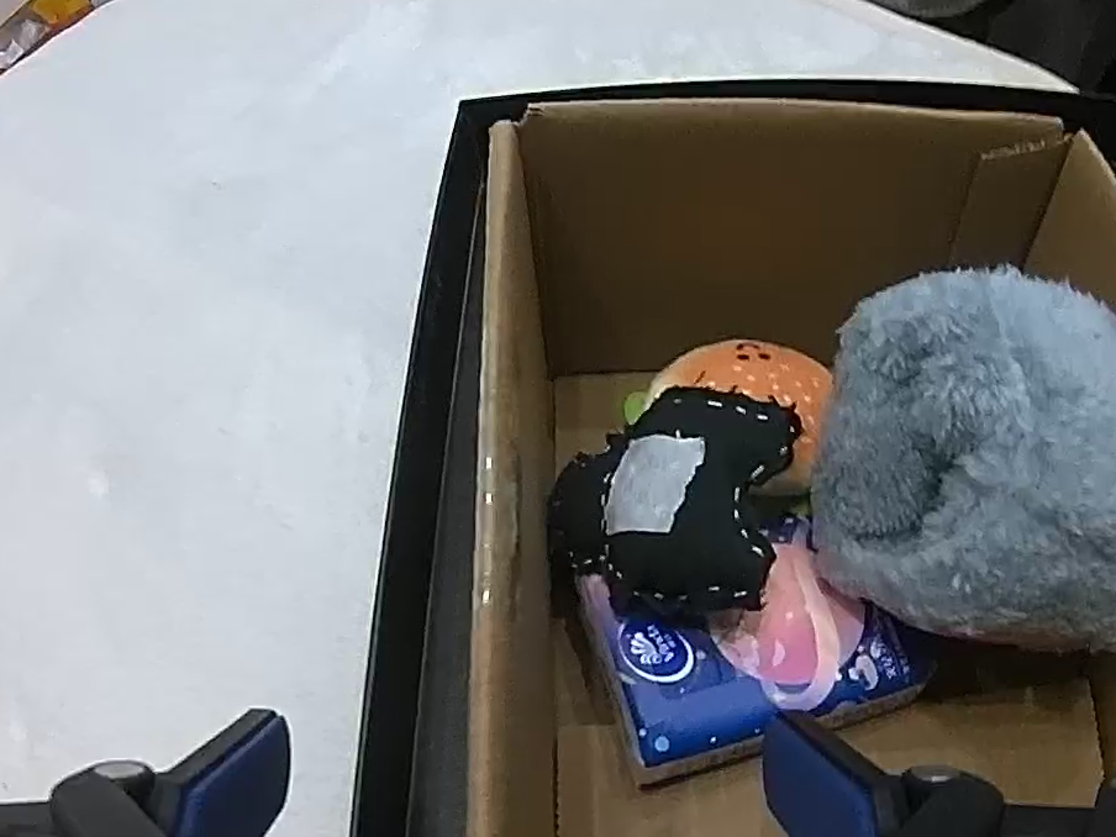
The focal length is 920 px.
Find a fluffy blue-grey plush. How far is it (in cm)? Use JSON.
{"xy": [1010, 475], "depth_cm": 14.7}
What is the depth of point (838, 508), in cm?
18.7
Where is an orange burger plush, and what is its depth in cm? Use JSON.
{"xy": [757, 369], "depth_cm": 22.6}
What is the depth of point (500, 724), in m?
0.127
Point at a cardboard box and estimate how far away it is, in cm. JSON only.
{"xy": [647, 230], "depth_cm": 22.8}
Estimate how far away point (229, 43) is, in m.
0.457
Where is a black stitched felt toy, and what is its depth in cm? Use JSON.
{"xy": [653, 514], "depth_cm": 19.3}
